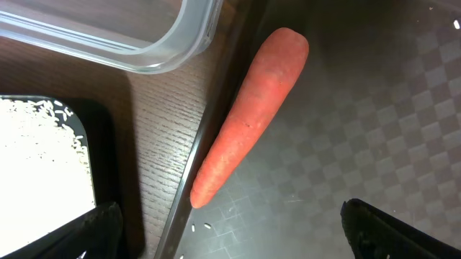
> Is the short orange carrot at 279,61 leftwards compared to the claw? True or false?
false
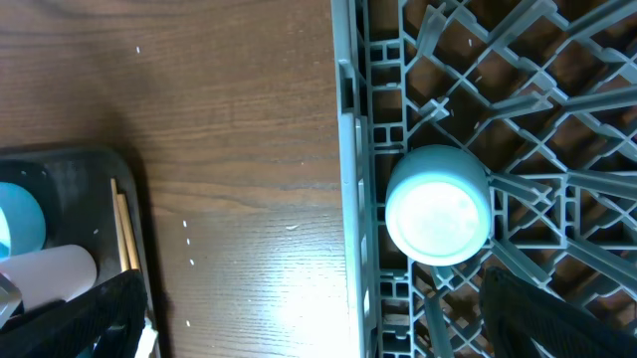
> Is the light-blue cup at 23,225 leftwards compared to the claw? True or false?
true
